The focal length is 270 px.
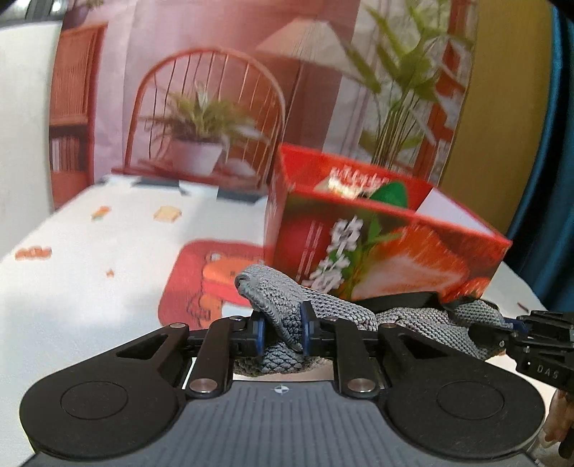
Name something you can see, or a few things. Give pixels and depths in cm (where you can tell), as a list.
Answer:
- table (108, 259): 26.3 cm
- red strawberry-print box (380, 248): 23.6 cm
- grey knitted cloth (339, 306)

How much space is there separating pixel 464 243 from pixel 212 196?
0.418 m

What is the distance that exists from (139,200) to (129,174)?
302mm

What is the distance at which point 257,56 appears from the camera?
0.515 m

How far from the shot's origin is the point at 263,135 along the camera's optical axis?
2.023 feet

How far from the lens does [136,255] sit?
282 mm

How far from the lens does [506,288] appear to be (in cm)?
38.5

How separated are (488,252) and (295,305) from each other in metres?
0.267

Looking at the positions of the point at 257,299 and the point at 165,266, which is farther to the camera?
the point at 165,266

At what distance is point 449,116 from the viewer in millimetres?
589

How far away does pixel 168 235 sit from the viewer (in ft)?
1.107

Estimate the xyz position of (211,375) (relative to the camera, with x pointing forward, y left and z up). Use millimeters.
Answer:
(62, 18, -36)

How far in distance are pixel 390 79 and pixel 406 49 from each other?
0.108 m

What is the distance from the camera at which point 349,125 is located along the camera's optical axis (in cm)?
61.4

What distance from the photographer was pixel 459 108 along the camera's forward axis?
0.573 m

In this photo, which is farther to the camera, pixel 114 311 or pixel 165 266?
pixel 165 266

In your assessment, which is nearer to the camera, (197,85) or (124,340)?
(124,340)

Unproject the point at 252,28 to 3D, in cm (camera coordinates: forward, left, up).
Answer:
(47.6, 6.6, 49.0)
